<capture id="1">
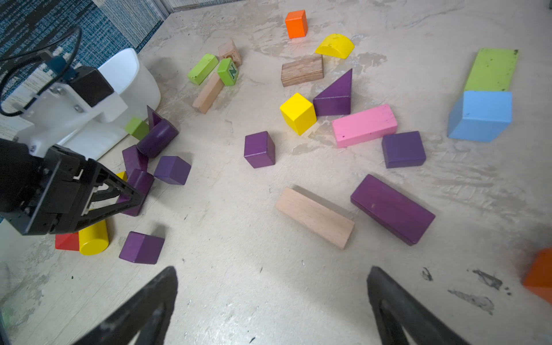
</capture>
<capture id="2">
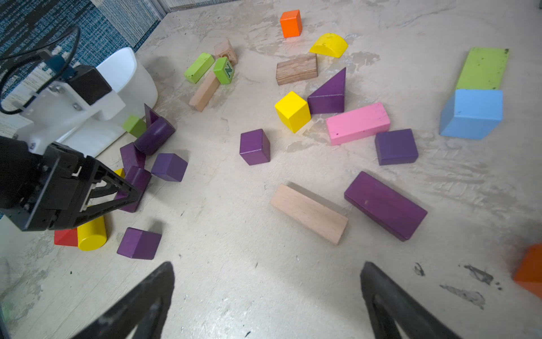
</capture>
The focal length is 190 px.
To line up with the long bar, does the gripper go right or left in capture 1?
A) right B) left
A
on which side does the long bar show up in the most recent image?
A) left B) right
B
